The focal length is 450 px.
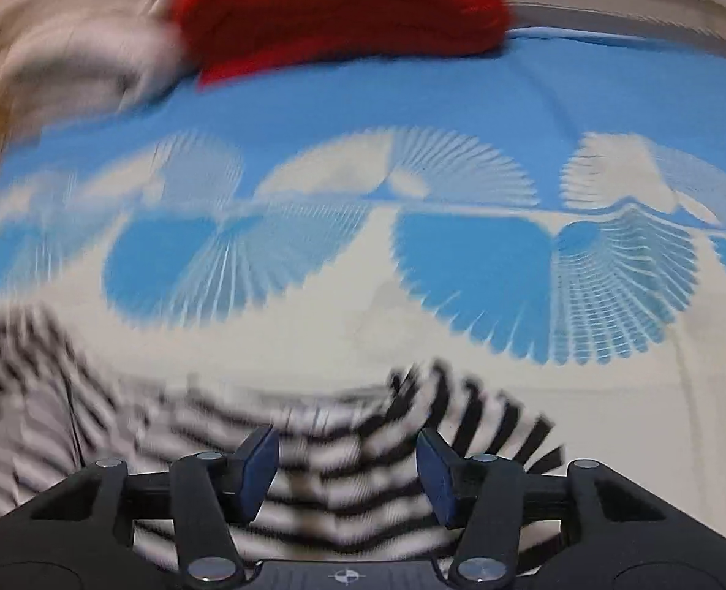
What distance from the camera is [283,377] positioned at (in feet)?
0.935

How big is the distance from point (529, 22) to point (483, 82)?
0.394 meters

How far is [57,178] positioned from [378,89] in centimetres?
53.6

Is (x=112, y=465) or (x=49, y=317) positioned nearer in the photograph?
(x=112, y=465)

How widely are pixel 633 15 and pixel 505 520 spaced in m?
1.342

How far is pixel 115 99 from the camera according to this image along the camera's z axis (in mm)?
770

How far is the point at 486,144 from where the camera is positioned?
0.466 m

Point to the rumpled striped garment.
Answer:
(340, 469)

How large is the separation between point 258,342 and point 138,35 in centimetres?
75.0

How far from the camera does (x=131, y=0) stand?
0.682 m

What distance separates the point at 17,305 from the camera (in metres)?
0.398

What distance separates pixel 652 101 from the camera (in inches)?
20.46

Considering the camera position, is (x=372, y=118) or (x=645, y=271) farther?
(x=372, y=118)

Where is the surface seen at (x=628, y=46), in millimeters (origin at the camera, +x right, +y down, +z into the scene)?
(528, -503, 703)

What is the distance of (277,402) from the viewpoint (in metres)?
0.270

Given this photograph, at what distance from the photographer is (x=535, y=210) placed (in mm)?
374

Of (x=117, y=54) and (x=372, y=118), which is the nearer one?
(x=372, y=118)

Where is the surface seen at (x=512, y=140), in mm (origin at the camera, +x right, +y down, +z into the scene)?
(164, -170, 466)
